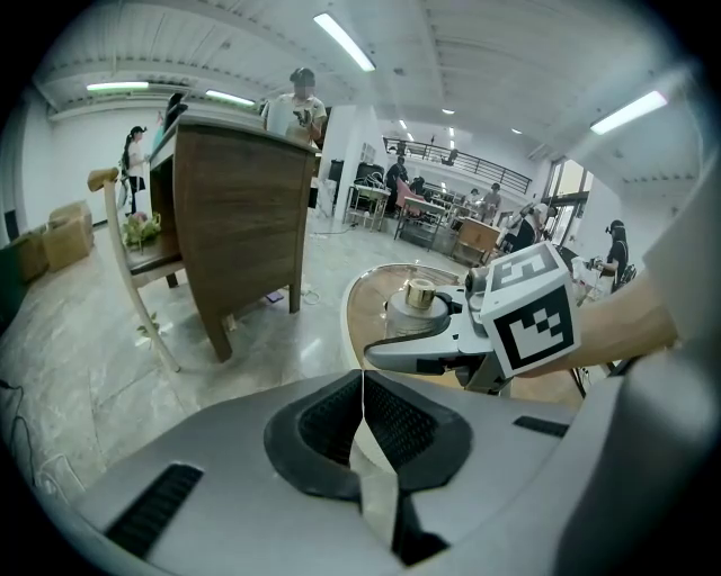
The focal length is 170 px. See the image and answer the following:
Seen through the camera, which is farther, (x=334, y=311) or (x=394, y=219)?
(x=394, y=219)

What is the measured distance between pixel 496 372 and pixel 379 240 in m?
2.69

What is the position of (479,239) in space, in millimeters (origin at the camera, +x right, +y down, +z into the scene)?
(1874, -783, 2401)

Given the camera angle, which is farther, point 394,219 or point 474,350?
point 394,219

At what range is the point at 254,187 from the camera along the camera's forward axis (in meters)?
0.39

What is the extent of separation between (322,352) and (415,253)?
2219mm

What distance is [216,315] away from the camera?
433 millimetres

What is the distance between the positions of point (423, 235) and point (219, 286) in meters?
3.20

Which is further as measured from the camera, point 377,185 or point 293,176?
point 377,185

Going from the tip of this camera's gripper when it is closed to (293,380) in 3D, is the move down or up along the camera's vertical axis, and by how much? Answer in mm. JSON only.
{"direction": "down", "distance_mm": 290}

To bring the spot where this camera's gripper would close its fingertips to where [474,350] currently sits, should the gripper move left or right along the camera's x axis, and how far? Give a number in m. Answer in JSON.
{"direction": "right", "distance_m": 0.075}

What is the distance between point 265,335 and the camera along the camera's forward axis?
67.8 cm

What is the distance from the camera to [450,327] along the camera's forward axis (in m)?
0.14

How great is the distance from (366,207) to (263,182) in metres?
3.27

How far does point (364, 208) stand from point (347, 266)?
2381 mm

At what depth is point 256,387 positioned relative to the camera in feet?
1.59

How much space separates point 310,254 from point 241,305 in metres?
1.08

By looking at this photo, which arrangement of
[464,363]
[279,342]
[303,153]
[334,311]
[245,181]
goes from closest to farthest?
[464,363], [245,181], [303,153], [279,342], [334,311]

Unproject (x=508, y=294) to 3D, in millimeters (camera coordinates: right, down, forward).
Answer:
(103, 5, 99)

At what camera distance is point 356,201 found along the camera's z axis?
3384 mm

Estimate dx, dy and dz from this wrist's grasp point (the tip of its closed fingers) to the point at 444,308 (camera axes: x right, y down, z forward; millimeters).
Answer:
(77, -31, 58)

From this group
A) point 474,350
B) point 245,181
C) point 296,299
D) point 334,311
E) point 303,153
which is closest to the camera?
point 474,350

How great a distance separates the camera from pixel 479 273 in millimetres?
142

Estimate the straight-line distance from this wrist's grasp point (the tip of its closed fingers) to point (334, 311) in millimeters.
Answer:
854

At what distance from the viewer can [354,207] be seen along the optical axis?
11.475 ft

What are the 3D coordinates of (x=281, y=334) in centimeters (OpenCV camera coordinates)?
(-37.1, 21.4, 70.7)

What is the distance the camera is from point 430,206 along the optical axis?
2.57 metres
